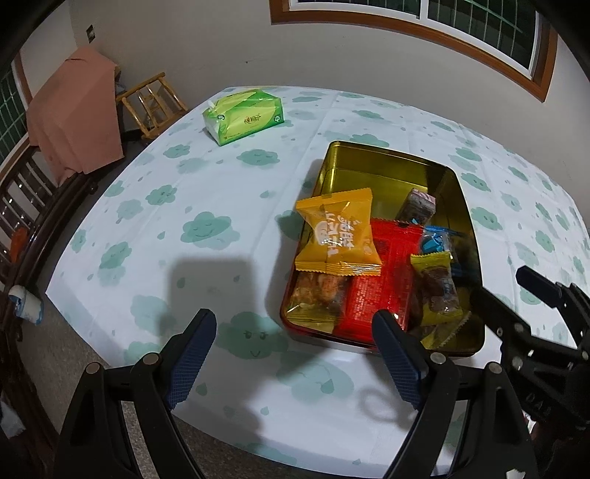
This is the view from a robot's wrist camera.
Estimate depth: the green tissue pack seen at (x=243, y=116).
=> Around 34.4 centimeters.
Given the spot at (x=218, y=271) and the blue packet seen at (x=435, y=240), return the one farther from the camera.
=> The spot at (x=218, y=271) is further away.
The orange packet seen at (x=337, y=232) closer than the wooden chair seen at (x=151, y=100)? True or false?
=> true
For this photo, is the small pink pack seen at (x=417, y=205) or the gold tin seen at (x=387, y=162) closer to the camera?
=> The small pink pack is nearer.
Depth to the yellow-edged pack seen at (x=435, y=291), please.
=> It's roughly 14.9 centimeters from the lens.
